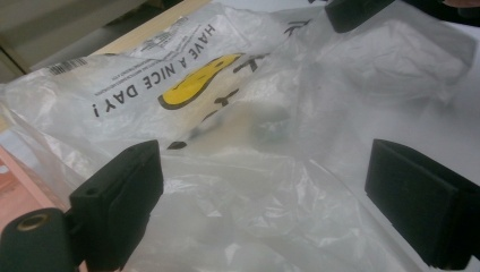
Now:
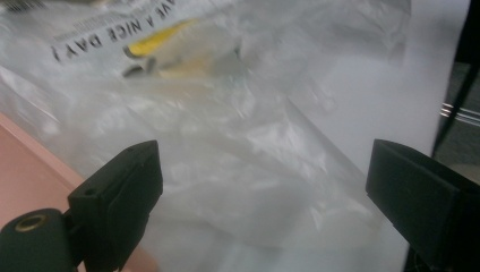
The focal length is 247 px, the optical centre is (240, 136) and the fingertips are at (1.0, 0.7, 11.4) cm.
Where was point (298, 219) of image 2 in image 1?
out of view
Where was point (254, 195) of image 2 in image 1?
out of view
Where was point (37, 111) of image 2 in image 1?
[81, 178]
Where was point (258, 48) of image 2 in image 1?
[297, 96]
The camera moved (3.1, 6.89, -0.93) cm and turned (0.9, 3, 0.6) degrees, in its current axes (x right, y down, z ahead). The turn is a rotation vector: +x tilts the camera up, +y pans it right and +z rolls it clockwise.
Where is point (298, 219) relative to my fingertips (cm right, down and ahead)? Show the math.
Same point in image 1: out of view, so can't triangulate
Depth ≈ 18.4 cm
Right of the camera = (x - centre x) × depth / focal length = (298 - 240) × 18.4 / 247 = 4.3 cm
Down from the camera = (y - centre y) × depth / focal length = (219 - 136) × 18.4 / 247 = 6.2 cm
From the fingertips = (right, down, depth) - fingertips = (4.3, 6.2, 18.4) - (1.0, 0.7, 11.4) = (3.3, 5.5, 7.0) cm
Between the fingers? no
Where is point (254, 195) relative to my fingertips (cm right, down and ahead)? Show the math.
Same point in image 1: out of view, so can't triangulate
Depth ≈ 19.6 cm
Right of the camera = (x - centre x) × depth / focal length = (254 - 240) × 19.6 / 247 = 1.1 cm
Down from the camera = (y - centre y) × depth / focal length = (195 - 136) × 19.6 / 247 = 4.7 cm
From the fingertips = (right, down, depth) - fingertips = (1.1, 4.7, 19.6) - (1.0, 0.7, 11.4) = (0.1, 4.0, 8.2) cm
Between the fingers? no
